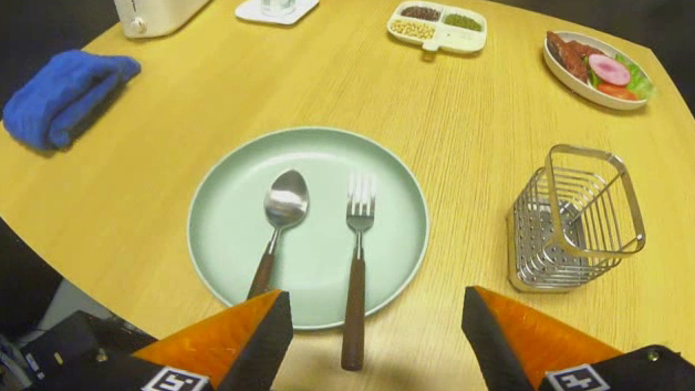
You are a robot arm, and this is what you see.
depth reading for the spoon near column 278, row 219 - 31.4 cm
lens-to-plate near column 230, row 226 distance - 31.5 cm
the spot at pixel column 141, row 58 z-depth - 51.3 cm
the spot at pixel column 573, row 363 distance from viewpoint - 8.1 cm
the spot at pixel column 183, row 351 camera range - 9.9 cm
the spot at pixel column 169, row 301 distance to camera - 27.7 cm
